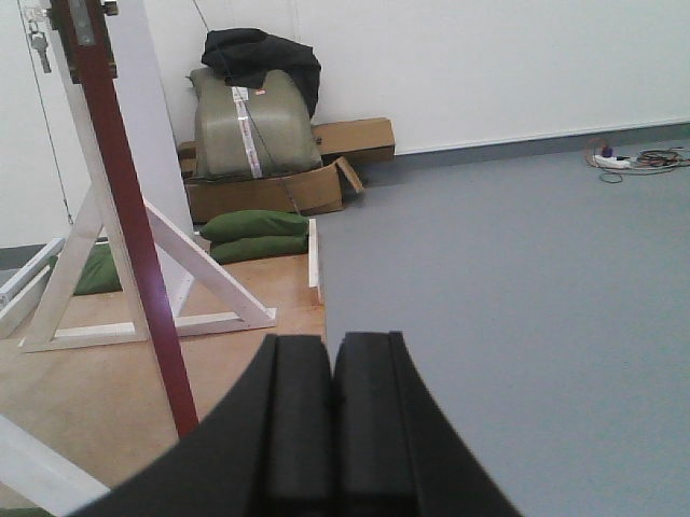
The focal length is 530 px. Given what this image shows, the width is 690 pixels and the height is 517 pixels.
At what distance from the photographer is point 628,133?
3.148 metres

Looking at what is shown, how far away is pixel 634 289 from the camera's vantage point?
176.7 cm

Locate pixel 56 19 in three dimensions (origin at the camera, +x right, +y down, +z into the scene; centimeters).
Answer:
(-35.8, -27.7, 69.1)

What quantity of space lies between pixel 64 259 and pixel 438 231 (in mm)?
1466

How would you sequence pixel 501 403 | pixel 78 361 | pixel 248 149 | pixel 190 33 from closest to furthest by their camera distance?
pixel 501 403 < pixel 78 361 < pixel 248 149 < pixel 190 33

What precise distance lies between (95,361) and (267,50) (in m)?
1.691

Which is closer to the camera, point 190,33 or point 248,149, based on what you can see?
point 248,149

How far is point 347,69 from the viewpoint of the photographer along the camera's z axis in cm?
296.5

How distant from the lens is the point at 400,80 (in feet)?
9.827

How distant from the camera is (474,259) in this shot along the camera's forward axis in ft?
6.788

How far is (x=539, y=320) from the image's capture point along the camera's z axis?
1.657 metres

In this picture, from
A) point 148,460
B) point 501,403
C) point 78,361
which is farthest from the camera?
point 78,361

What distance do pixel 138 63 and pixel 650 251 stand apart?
195.2 centimetres

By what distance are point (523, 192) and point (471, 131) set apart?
61.7 centimetres

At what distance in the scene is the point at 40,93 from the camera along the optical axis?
2.371m

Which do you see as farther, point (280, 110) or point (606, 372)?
point (280, 110)

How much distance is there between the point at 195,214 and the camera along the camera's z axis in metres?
2.665

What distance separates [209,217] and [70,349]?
1059 millimetres

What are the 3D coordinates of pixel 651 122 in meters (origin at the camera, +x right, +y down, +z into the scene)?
(1.848, -0.657, 3.136)

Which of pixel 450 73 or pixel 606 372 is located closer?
pixel 606 372

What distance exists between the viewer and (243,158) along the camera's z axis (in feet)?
8.240

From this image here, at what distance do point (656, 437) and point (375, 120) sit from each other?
207.0 cm

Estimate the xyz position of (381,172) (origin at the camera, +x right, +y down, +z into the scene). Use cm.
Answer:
(27.9, -36.9, 317.4)
